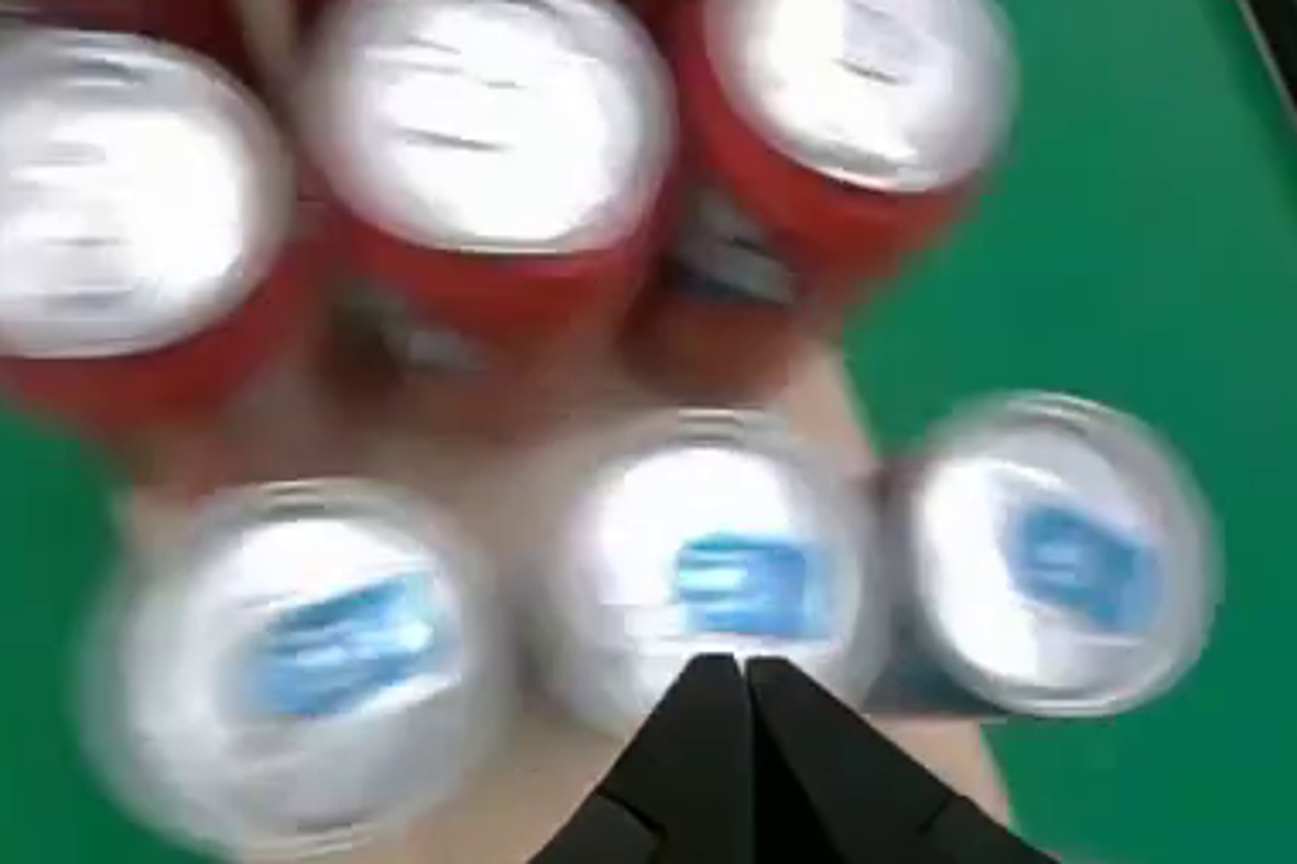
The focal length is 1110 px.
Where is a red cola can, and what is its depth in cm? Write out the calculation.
Position in the image: (841, 42)
Endpoints: (685, 139), (979, 181)
Size in the image = √((979 - 685)² + (181 - 139)²) = 297 px
Physical size ≈ 5.3 cm
Distance = focal length × physical size / size in the image = 1110 × 5.3 / 297 = 19.8 cm
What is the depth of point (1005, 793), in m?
0.356
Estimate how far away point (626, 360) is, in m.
0.288
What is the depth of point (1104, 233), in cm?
40.7
